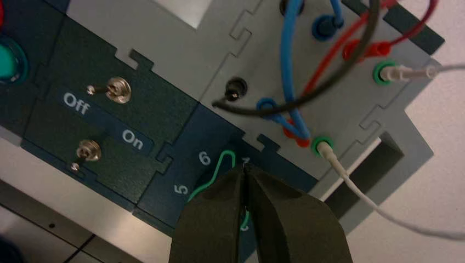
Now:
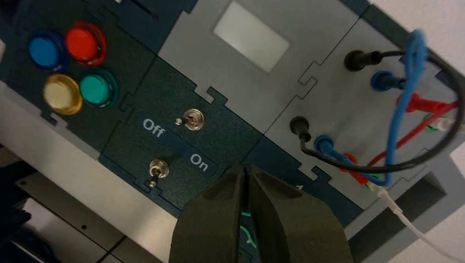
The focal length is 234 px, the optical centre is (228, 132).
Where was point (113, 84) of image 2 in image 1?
[20, 54]
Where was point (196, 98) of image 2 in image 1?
[117, 64]
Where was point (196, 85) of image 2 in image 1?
[115, 48]
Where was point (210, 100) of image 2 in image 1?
[134, 66]
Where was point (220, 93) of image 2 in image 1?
[144, 56]
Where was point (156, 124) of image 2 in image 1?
[78, 99]
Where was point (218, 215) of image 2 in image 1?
on the gripper
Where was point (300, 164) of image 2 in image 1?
[243, 133]
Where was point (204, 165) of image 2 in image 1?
[138, 142]
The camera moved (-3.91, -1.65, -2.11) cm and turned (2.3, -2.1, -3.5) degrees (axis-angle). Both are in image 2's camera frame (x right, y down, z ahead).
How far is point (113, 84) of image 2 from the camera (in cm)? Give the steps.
Match in image 1: (20, 54)
Lens distortion: small
With the camera's turn undone = (20, 54) rotated by (-2.3, 2.1, 3.5) degrees = (42, 55)
Shift in x = 42 - 113 = -71 px
Pixels from centre = 42 - 228 = -186 px
Depth = (focal length * move right - pixels from centre * move ahead) / shift = (234 * (-3.91) - (-186) * (-2.11)) / (-71) = (-914.94 - 392.46) / (-71) = -1307.4 / (-71) = 18.4 cm
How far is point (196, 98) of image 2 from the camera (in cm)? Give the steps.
Match in image 1: (117, 64)
Lens distortion: small
With the camera's turn undone = (117, 64) rotated by (-2.3, 2.1, 3.5) degrees = (132, 69)
Shift in x = 132 - 196 = -64 px
Pixels from centre = 132 - 228 = -96 px
Depth = (focal length * move right - pixels from centre * move ahead) / shift = (234 * (-3.91) - (-96) * (-2.11)) / (-64) = (-914.94 - 202.56) / (-64) = -1117.5 / (-64) = 17.5 cm
